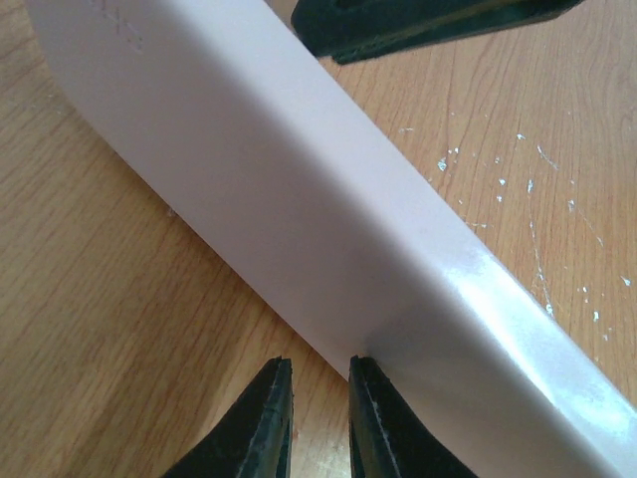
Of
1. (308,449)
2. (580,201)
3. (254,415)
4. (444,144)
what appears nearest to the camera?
(254,415)

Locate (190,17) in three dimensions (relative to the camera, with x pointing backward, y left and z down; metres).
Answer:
(-0.062, 0.020, -0.036)

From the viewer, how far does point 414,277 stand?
2.65 inches

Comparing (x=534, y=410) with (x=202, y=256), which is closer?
(x=534, y=410)

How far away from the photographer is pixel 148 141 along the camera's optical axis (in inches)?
3.75

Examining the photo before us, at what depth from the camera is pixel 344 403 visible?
0.436 ft

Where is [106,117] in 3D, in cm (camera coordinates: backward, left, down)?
(-10.1, 5.4, -3.2)

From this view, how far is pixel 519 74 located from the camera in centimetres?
26.4

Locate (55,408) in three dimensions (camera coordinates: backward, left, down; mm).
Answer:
(-98, 66, 43)

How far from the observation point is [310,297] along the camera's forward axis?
0.318 feet

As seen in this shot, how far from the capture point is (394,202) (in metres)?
0.067

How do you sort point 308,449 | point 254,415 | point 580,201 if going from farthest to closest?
point 580,201 → point 308,449 → point 254,415

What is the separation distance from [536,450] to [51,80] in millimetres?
165

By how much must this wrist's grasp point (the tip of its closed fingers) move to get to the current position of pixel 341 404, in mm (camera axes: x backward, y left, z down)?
(-37, -8, 21)

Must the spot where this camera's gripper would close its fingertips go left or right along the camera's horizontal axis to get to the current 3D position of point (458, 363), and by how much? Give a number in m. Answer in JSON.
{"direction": "right", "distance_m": 0.026}

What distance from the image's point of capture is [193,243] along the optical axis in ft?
0.419

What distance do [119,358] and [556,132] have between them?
0.287 m

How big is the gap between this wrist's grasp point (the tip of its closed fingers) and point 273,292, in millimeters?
29

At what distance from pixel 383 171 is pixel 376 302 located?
0.027 m

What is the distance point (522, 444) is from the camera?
0.077 m

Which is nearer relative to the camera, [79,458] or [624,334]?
[79,458]

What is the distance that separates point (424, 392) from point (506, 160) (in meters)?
0.177

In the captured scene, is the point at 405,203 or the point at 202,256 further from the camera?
the point at 202,256

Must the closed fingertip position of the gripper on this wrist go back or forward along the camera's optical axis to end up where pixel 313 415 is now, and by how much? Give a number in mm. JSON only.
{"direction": "forward", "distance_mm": 32}

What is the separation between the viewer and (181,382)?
11.3cm

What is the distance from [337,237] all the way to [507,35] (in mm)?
282

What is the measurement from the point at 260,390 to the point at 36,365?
66 mm
